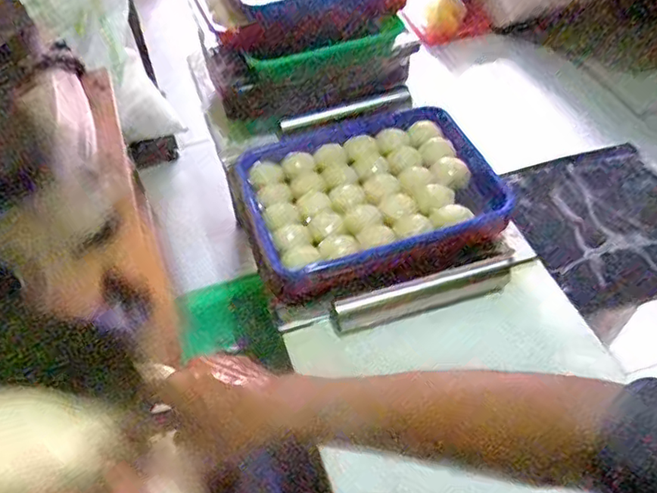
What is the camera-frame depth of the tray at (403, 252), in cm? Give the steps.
Edge pixels: (250, 247), (499, 176)
True size across the line of sight ~ 38.9 cm
Size in the image = sqrt((499 - 250)**2 + (247 - 176)**2) = 259 px
Focal length ~ 570 px
Distance = focal length * true size / size in the image = 570 * 38.9 / 259 = 85.6 cm
